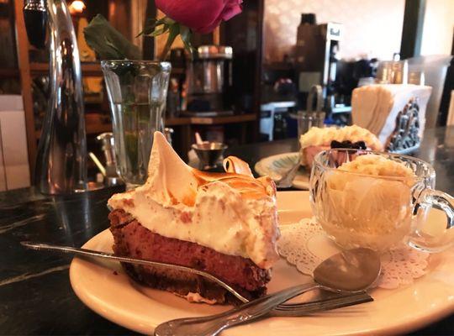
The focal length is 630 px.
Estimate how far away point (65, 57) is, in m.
0.500
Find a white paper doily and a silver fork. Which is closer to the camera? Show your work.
White paper doily: pixel (319, 248), depth ≈ 38.0 cm
Silver fork: pixel (277, 312), depth ≈ 29.8 cm
Comparison: 29.8 < 38.0
Closer to the camera: silver fork
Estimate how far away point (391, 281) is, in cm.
33.6
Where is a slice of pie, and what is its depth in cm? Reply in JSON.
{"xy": [197, 228], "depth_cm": 32.0}
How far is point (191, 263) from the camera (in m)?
0.325
